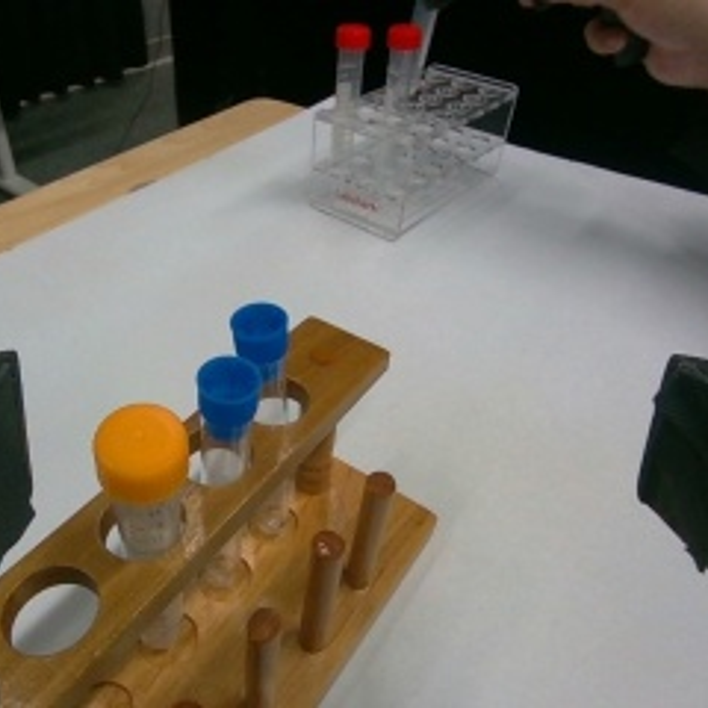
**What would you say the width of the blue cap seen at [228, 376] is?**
approx. 14 millimetres

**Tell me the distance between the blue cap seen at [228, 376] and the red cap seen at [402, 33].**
approx. 334 millimetres

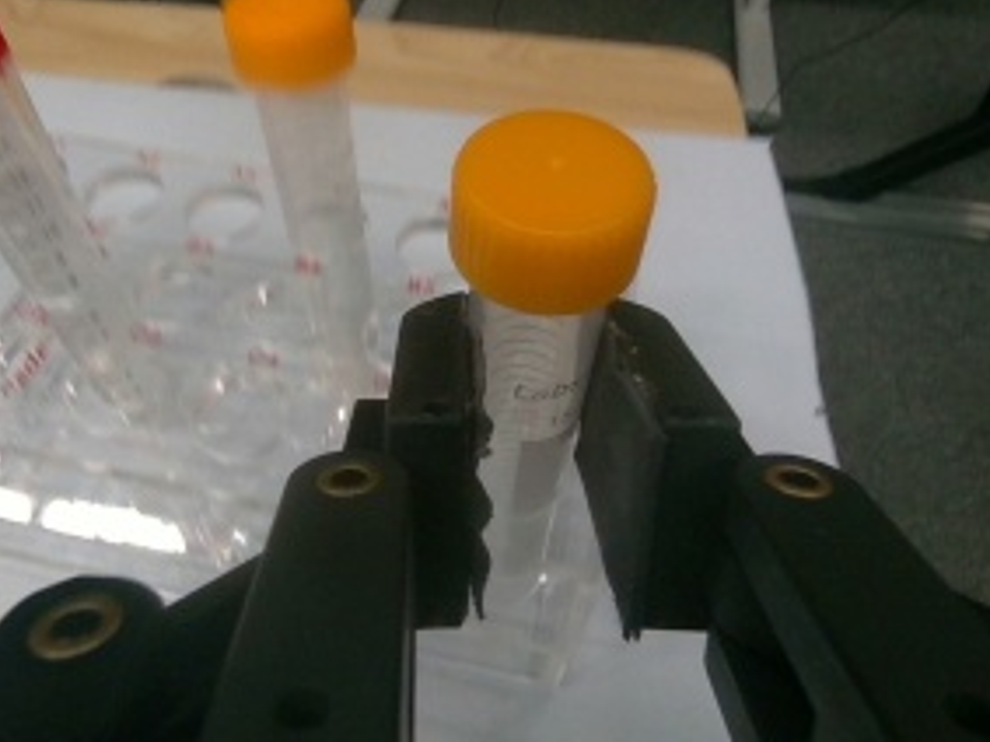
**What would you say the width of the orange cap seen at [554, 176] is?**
approx. 16 millimetres

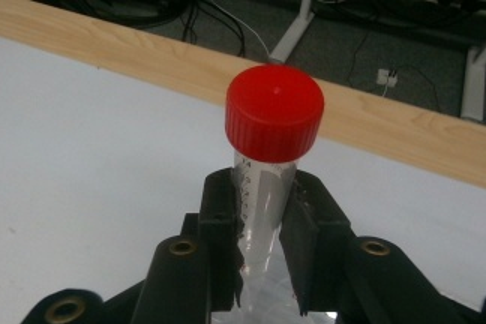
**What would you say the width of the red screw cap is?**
approx. 16 millimetres

